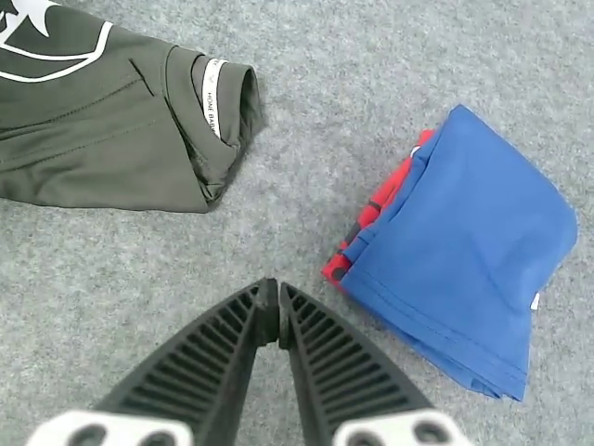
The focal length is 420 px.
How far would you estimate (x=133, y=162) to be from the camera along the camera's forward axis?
28.6cm

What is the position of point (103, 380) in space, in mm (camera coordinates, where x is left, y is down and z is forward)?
(125, 97, 259)

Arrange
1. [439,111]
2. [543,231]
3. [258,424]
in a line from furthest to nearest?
[439,111], [543,231], [258,424]

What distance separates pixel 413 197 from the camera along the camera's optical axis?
0.970 feet

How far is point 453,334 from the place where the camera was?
287 mm

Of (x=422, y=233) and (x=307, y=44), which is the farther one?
(x=307, y=44)

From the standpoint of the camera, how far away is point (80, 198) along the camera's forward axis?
275 millimetres

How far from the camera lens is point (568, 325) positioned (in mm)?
366

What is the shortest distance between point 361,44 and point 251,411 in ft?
1.003

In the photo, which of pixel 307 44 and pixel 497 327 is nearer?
pixel 497 327

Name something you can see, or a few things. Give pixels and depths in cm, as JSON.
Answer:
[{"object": "blue shirt", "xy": [473, 242], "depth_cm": 30.6}]

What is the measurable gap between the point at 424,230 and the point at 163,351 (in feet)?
0.766

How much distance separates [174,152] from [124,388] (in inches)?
9.04

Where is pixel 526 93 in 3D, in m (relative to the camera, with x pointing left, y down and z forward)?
(-0.215, -0.127, 0.410)

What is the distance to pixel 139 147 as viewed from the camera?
287 millimetres

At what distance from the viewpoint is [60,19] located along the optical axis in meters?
0.284

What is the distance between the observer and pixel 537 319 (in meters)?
0.359

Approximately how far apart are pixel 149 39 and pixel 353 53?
0.540ft
